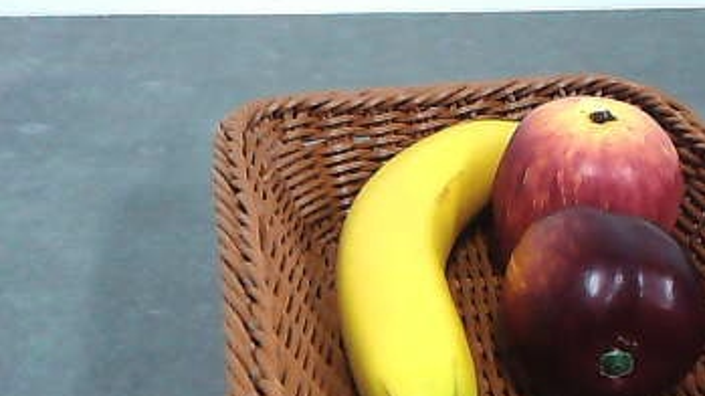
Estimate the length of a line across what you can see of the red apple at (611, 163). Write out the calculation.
Physical size ≈ 6.5 cm
Edges: (496, 179), (677, 155)
Size in pixels = √((677 − 496)² + (179 − 155)²) = 183 px
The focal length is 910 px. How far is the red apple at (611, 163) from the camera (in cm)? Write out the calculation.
Depth = focal length × physical size ÷ size in pixels = 910 × 6.5 ÷ 183 = 32.3 cm
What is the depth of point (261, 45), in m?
0.628
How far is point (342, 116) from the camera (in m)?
0.387
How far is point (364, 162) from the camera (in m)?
0.392
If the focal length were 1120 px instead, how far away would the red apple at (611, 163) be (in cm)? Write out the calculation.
Depth = focal length × physical size ÷ size in pixels = 1120 × 6.5 ÷ 183 = 39.8 cm
